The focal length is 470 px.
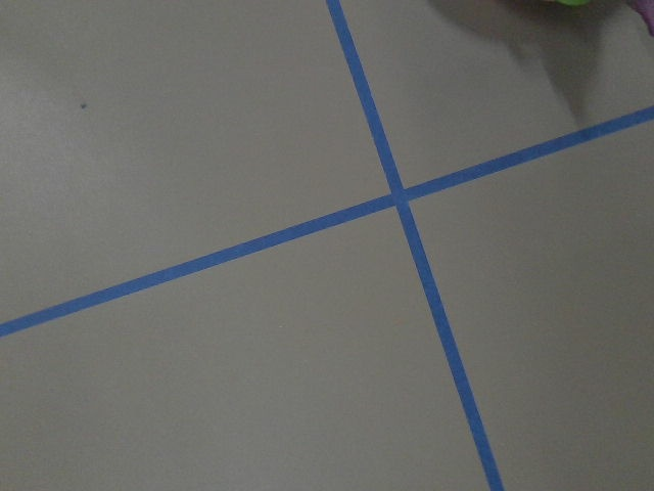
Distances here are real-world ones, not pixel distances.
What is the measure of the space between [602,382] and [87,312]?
40.1 centimetres

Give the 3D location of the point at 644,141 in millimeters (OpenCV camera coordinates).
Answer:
(242, -81, 361)

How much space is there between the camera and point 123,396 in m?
0.372

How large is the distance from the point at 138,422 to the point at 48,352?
0.300ft

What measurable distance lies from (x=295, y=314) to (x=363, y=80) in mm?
191

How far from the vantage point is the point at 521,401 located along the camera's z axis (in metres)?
0.358

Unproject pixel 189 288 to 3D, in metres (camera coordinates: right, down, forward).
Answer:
(-0.108, 0.033, 0.373)

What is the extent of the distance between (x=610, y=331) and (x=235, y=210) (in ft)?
0.988

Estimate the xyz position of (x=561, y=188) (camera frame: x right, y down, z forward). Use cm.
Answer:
(17.9, -4.5, 36.3)

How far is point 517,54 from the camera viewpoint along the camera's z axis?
36.8 centimetres

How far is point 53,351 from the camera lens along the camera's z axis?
0.376 meters

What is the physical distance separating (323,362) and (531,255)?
0.179 metres

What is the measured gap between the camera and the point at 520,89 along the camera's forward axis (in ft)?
1.204

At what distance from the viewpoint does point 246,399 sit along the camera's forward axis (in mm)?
368

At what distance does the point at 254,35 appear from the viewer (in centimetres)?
37.9

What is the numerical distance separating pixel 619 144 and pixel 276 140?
10.40 inches

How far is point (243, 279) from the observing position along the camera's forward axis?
1.218 feet

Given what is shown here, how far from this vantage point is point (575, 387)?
35.6 cm
